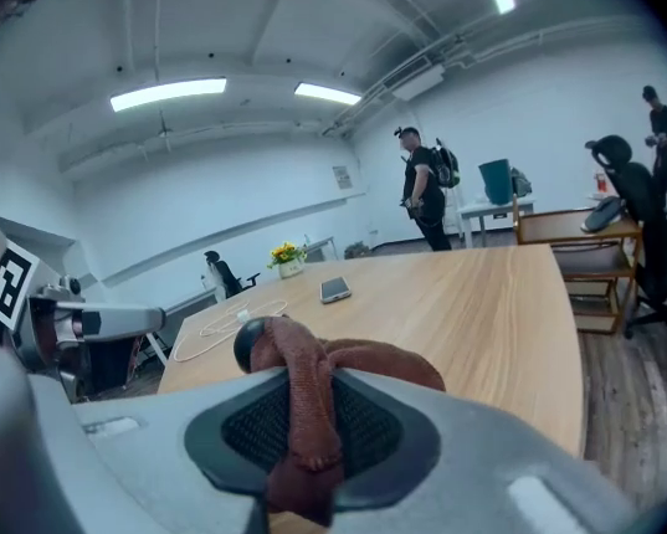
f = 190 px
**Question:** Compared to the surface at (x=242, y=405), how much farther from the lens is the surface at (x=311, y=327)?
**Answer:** 306 millimeters

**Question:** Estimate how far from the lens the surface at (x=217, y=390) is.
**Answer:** 60 millimeters

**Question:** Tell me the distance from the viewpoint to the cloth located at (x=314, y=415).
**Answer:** 78 millimeters

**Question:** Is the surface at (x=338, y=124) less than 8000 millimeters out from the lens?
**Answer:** Yep

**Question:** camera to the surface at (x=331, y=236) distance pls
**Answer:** 3591 millimeters

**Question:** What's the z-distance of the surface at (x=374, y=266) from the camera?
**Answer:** 639 millimeters

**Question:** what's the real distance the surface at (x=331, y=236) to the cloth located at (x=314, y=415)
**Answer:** 3575 millimeters

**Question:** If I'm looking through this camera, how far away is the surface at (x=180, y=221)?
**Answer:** 2224 millimeters

